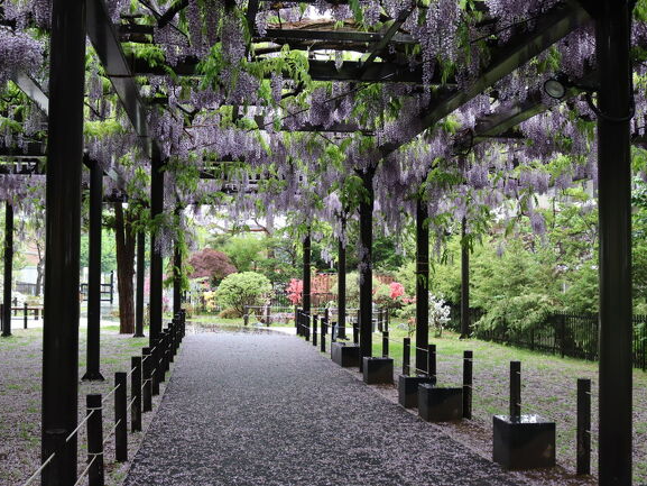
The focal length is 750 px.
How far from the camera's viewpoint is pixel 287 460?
5.37 meters

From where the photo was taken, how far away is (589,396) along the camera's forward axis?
198 inches

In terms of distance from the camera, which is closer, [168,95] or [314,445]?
[314,445]

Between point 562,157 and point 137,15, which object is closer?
point 137,15

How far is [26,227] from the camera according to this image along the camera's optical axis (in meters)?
21.7

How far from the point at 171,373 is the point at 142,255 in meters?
7.67

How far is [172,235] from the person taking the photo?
10.4m

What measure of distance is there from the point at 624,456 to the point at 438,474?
1701 millimetres

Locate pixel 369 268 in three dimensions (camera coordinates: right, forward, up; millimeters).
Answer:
(645, 10488, -362)

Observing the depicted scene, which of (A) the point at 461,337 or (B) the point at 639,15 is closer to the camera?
(B) the point at 639,15

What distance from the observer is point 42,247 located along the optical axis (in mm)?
27680

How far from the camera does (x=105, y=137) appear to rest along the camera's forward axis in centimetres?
924

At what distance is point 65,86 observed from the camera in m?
3.68

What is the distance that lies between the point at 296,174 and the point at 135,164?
9.24 feet

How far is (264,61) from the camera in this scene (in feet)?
20.8

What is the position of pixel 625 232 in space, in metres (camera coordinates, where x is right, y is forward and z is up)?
(1.44, 3.58, 0.05)

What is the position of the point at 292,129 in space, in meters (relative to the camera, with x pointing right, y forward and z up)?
(-0.37, 8.81, 1.34)

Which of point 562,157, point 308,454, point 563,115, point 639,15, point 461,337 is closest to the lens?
point 639,15

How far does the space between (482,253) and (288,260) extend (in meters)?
12.1

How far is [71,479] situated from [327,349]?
11.2 m

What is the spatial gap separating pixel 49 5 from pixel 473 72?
3035 mm

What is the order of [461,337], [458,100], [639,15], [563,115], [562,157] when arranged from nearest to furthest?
[639,15]
[458,100]
[563,115]
[562,157]
[461,337]

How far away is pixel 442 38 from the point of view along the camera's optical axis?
5227 millimetres
